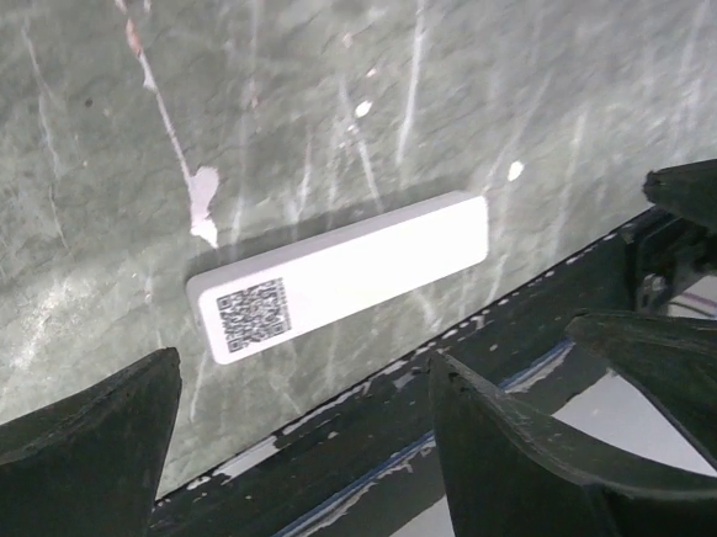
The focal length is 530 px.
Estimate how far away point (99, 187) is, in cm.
19.4
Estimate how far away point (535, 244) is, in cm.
32.2
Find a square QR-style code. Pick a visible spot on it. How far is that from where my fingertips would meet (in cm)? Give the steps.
Where the fingertips would meet: at (302, 361), depth ≈ 14.9 cm
Square QR-style code: at (254, 308), depth ≈ 21.8 cm
Forward = object depth - fingertip depth = 21.8 - 14.9 = 6.9 cm
Right of the fingertips ≈ -2.2 cm
Down from the fingertips ≈ -1.4 cm
Total distance = √(forward² + right² + down²) = √(6.9² + (-2.2)² + (-1.4)²) = 7.4 cm
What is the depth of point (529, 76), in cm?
27.7
